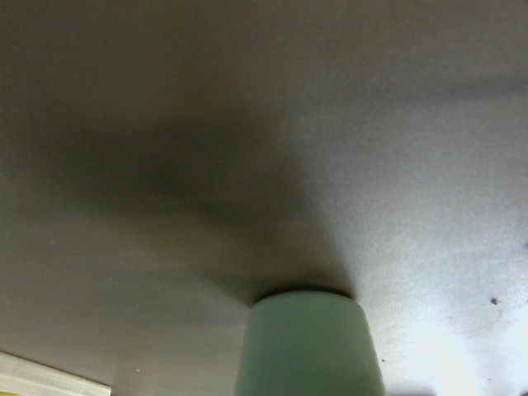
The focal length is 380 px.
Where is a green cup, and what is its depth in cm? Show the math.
Position in the image: (308, 346)
Edges: (243, 343), (371, 343)
Size in pixels = 371 - 243 = 128 px
Real size ≈ 5.6 cm
Depth = focal length · real size / size in pixels = 380 · 5.6 / 128 = 16.6 cm
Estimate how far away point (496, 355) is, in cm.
26.1
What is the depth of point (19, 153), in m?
0.101
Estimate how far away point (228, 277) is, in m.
0.164
